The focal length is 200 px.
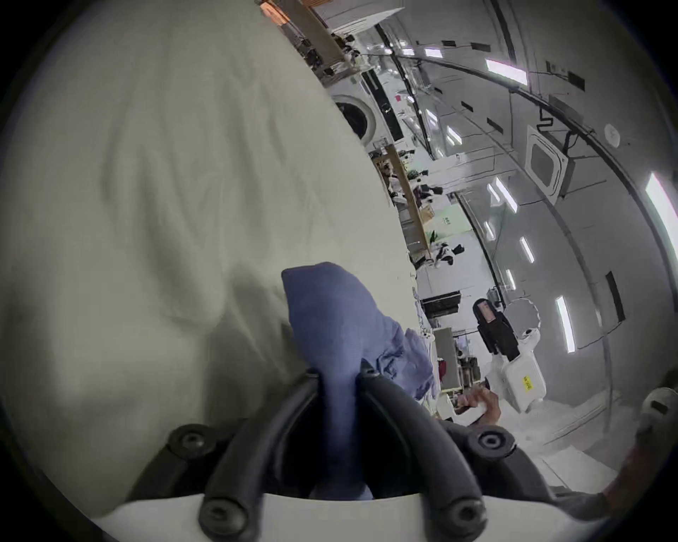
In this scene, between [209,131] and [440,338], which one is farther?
[440,338]

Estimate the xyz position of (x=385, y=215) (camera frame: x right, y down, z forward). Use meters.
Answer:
(0.175, -0.211, 0.726)

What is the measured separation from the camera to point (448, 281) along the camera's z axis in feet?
15.818

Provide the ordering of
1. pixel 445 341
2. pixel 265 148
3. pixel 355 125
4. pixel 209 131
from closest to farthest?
pixel 209 131 → pixel 265 148 → pixel 355 125 → pixel 445 341

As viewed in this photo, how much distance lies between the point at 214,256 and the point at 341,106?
1.440m

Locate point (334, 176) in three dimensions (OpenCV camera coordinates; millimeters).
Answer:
(-8, -158, 310)

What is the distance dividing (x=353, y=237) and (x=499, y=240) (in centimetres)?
703.6

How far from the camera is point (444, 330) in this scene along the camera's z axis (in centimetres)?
337.0

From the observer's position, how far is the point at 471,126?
17.572ft

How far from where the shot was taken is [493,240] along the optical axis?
17.235 feet

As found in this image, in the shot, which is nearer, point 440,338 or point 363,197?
point 363,197

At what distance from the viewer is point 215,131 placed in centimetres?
10.2

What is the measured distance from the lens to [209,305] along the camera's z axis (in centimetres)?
8.6

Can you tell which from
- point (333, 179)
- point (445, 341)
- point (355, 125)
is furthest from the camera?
point (445, 341)

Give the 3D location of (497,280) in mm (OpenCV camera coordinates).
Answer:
(4725, 275, 4801)

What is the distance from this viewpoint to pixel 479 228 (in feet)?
18.755

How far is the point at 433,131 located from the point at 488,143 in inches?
90.29

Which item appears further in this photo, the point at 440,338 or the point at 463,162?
the point at 463,162

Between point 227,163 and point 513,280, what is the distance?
6806 mm

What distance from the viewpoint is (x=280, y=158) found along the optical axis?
0.174m

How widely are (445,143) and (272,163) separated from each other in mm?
9340

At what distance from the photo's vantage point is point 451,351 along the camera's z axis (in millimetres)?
3141

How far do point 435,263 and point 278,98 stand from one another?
4.331 meters
